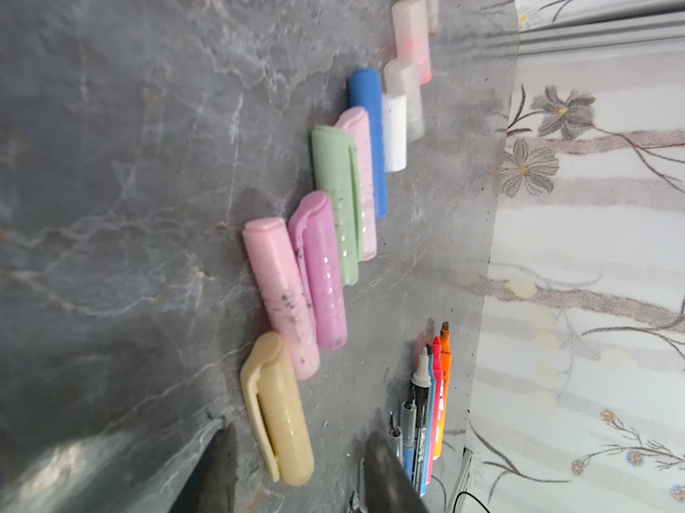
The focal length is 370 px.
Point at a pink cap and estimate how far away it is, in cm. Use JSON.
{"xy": [314, 239], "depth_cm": 12.5}
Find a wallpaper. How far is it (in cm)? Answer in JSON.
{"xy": [647, 431], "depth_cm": 59.0}
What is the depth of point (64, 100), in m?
0.065
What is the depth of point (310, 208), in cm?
12.4
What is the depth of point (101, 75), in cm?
6.9
